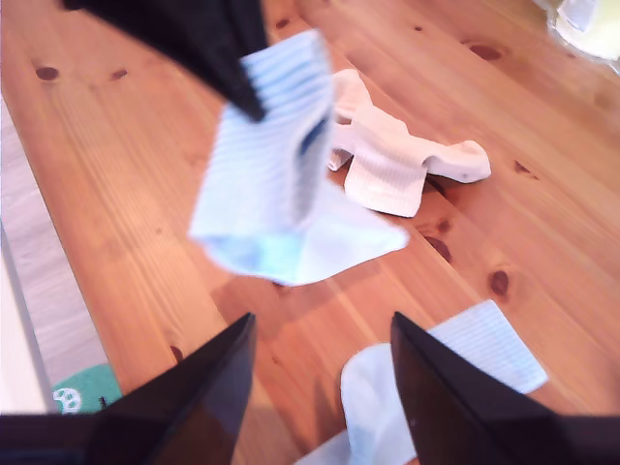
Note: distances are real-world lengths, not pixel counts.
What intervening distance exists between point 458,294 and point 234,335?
28.4cm

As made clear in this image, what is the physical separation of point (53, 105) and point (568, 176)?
545mm

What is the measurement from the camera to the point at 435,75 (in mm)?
519

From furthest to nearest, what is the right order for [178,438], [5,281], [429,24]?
[429,24] > [5,281] > [178,438]

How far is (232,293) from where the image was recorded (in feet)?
1.18

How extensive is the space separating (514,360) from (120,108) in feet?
1.49

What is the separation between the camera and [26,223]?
1.31 m

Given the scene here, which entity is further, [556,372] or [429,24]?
[429,24]

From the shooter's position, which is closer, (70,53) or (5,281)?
(5,281)

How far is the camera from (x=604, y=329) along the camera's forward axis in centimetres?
34.4

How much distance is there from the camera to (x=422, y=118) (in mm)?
478

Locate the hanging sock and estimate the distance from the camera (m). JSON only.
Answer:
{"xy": [276, 174], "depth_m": 0.158}

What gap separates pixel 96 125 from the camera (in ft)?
1.53

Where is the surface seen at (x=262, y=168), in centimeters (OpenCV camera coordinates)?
(-2.0, -2.5, 16.3)

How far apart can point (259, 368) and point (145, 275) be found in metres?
0.13

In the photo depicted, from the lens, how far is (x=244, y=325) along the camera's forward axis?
0.12 metres

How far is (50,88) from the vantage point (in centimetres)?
49.8

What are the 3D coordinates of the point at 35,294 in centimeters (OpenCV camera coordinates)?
(-75.7, 16.1, 118.5)
